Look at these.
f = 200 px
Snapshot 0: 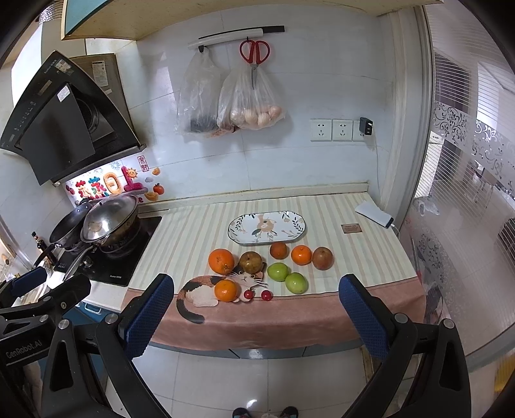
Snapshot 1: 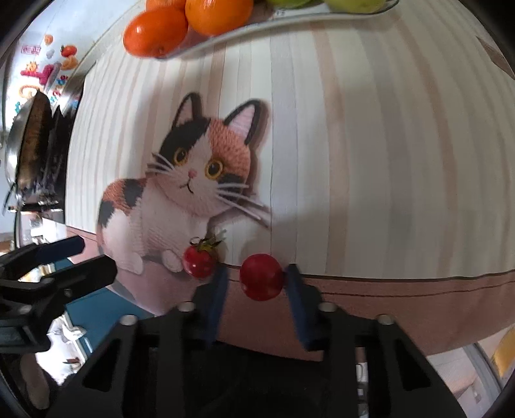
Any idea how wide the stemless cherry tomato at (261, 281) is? Around 0.027 metres.
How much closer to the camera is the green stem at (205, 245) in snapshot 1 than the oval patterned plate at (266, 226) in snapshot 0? 0.581 metres.
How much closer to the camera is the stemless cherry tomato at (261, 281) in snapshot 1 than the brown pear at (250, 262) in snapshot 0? 0.444 metres.
